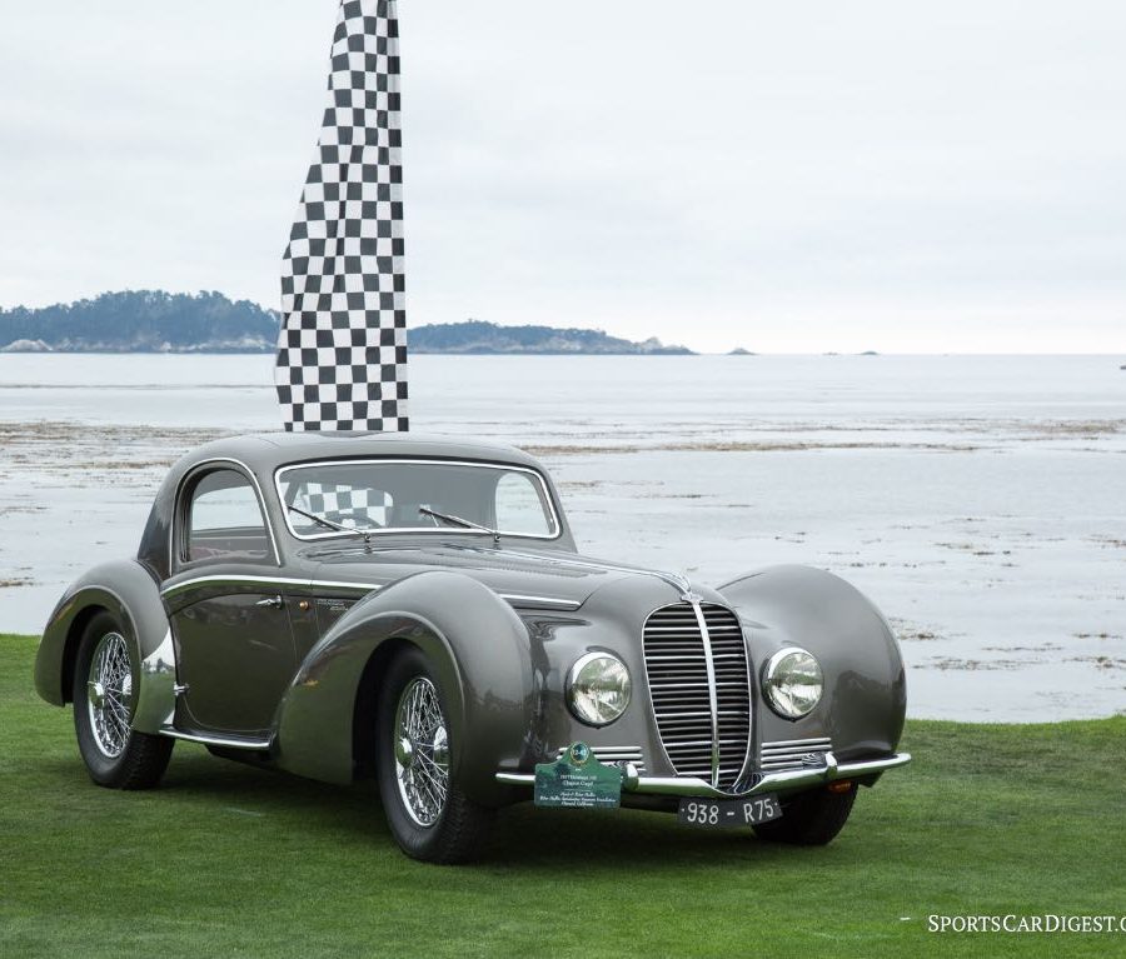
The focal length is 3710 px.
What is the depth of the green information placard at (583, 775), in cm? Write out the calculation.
Endpoints: (534, 776), (622, 776)
Actual size ≈ 31.7 cm
Size in pixels = 622 − 534 = 88 px
Depth = focal length × actual size ÷ size in pixels = 3710 × 31.7 ÷ 88 = 1336.4 cm
